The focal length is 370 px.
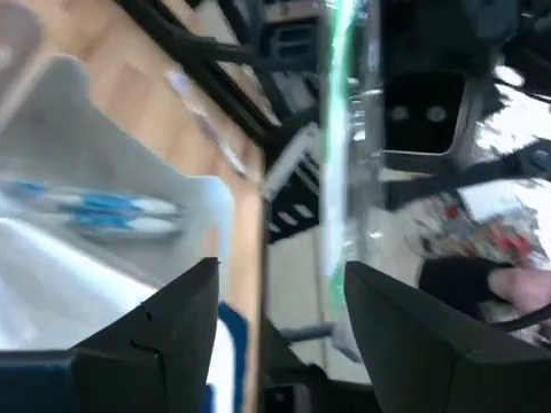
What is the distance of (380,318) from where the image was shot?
86mm

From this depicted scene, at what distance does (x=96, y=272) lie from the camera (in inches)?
8.59

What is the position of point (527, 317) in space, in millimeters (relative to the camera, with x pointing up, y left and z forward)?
(-156, -354, 544)

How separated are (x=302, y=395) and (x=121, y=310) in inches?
8.98

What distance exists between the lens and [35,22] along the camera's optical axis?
0.243m

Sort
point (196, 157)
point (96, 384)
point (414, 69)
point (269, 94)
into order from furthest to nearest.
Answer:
1. point (269, 94)
2. point (196, 157)
3. point (414, 69)
4. point (96, 384)

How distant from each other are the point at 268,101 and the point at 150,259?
0.509m

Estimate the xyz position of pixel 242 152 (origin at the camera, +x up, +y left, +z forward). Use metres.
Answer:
(0.088, 0.054, 0.604)

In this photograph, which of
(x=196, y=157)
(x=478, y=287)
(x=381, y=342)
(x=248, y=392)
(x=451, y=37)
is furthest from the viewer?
(x=478, y=287)

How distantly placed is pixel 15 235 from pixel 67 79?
0.144 m

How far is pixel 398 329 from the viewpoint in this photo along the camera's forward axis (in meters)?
0.078

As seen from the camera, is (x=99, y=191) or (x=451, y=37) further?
(x=99, y=191)

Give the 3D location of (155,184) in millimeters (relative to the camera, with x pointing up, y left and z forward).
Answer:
(22, 119, 360)

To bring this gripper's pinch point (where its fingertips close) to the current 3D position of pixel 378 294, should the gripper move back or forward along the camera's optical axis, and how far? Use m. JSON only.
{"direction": "back", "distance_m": 0.024}

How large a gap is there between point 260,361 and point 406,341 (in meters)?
0.386

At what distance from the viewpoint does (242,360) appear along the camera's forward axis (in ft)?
1.317

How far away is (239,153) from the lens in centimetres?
59.1

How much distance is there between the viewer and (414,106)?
190mm

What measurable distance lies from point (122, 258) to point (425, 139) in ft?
0.851

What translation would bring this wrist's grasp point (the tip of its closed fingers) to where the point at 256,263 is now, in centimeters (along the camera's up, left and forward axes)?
(-5.8, 2.9, 39.9)

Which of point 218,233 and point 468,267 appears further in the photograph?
point 468,267

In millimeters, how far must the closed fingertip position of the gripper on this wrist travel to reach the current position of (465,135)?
121

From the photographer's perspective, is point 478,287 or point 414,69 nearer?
point 414,69

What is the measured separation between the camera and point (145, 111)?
0.436 meters

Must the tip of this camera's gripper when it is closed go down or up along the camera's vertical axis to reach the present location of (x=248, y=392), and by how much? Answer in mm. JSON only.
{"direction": "down", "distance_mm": 178}

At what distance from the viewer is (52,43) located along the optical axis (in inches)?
13.97
